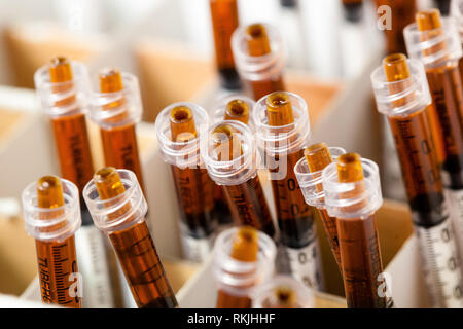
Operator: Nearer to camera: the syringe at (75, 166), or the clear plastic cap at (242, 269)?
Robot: I'd say the clear plastic cap.
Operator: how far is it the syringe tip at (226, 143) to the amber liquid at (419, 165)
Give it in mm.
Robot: Around 40 mm, point to point.
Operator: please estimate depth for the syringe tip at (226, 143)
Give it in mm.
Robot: 178 mm from the camera.
